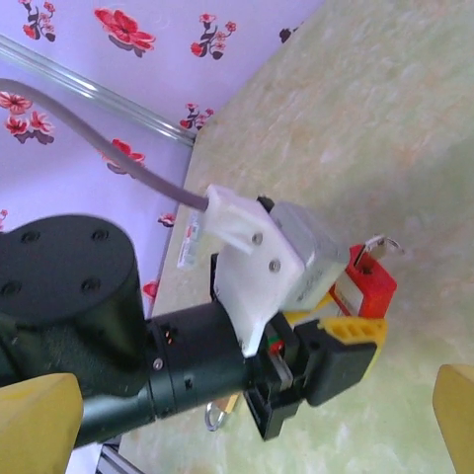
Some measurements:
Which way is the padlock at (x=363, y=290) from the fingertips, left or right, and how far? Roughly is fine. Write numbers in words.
Right seven centimetres.
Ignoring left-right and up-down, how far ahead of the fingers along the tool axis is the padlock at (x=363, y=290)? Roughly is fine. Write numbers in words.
Thirteen centimetres.
